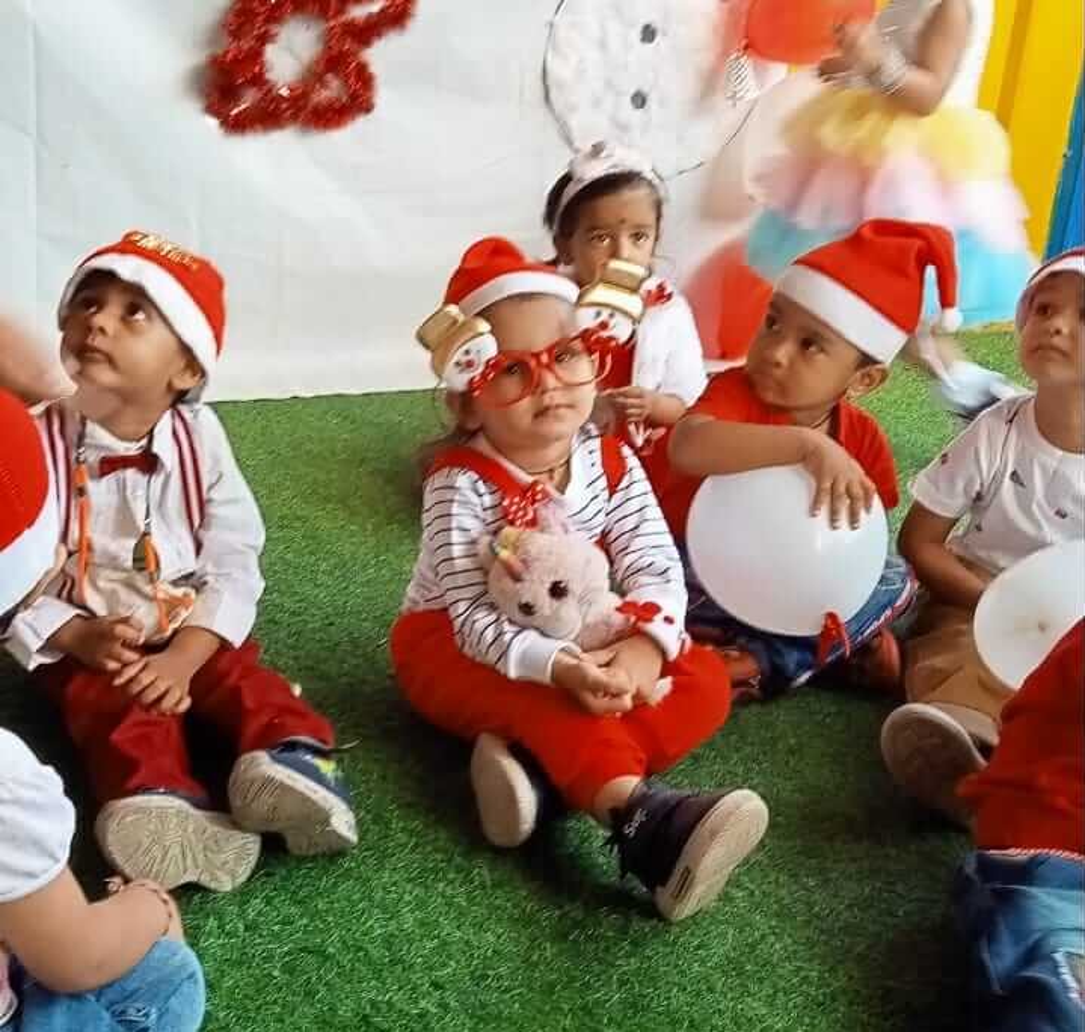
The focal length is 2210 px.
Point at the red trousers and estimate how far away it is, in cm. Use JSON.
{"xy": [557, 711], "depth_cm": 224.3}
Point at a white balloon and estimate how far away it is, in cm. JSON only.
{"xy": [782, 551], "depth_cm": 242.9}
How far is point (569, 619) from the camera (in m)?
2.262
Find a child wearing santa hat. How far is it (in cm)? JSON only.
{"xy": [542, 673], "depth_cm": 223.4}
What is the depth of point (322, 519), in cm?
291.3
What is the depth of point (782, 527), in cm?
242.3
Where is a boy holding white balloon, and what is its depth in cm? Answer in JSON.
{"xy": [817, 436], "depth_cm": 243.5}
